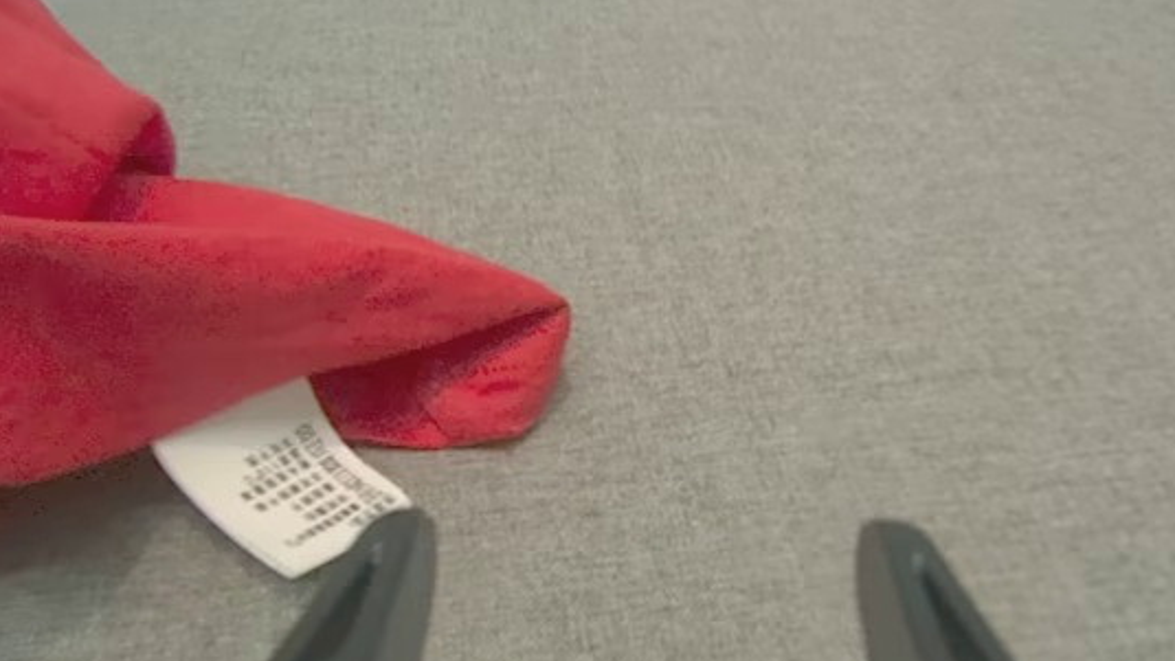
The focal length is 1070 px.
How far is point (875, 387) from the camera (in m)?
0.20
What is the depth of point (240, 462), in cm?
16.3
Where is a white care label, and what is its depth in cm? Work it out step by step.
Location: (282, 475)
Edge pixels: (220, 530), (333, 429)
Size in the image = √((333 - 220)² + (530 - 429)²) = 152 px
True size ≈ 2.4 cm
Depth = focal length · true size / size in the image = 1070 · 2.4 / 152 = 16.9 cm
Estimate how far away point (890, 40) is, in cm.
29.2
